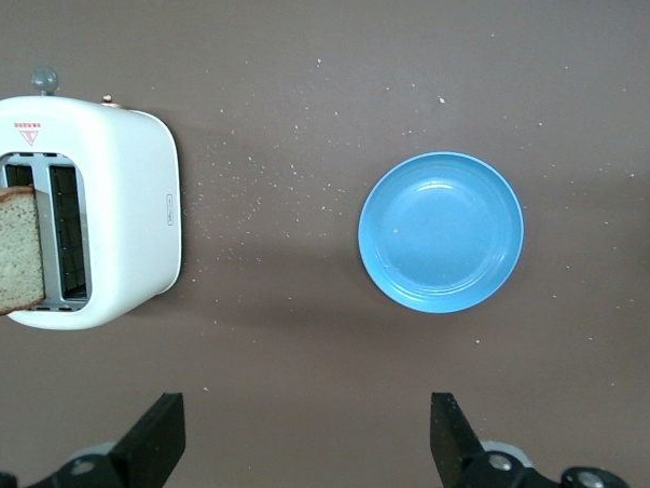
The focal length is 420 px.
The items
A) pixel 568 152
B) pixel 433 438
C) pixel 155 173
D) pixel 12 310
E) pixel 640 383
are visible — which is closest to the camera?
pixel 433 438

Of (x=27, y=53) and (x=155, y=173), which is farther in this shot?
(x=27, y=53)

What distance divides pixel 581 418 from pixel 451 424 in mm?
565

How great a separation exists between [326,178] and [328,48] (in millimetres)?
155

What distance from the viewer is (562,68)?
18.94 inches

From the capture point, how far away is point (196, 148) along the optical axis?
1.744 feet

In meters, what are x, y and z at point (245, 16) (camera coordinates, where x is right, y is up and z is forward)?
(-0.095, 0.272, 0.499)

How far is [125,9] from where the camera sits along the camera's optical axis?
50.8cm

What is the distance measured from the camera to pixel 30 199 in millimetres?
388

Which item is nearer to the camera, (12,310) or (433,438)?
(433,438)

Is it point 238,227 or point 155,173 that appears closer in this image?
point 155,173

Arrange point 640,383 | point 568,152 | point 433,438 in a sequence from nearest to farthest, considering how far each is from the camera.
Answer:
point 433,438 → point 568,152 → point 640,383

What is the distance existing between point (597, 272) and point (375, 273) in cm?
28.5

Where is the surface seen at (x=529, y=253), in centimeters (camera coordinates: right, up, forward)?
(26.1, -1.2, 52.3)

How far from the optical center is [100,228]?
389 millimetres

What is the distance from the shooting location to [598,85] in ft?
1.578

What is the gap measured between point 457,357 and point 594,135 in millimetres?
326

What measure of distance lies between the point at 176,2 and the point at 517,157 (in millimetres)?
454

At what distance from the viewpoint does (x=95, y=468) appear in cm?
10.4

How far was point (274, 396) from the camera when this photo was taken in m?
0.586

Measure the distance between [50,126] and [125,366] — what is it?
357 mm

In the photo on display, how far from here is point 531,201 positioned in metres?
0.511

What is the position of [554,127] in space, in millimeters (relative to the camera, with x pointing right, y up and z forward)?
(277, 140, 494)
